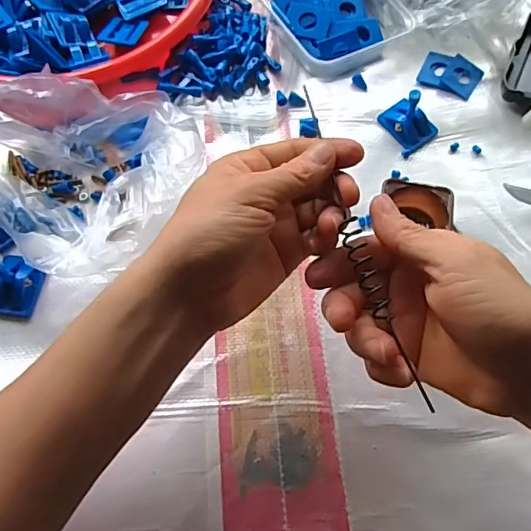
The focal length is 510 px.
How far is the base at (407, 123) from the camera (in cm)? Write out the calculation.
Opposite edges: (397, 101), (428, 144)
Physical size ≈ 4.3 cm
Size in pixels = sqrt((428 - 397)^2 + (144 - 101)^2) = 53 px
Depth = focal length * physical size / size in pixels = 510 * 4.3 / 53 = 41.4 cm
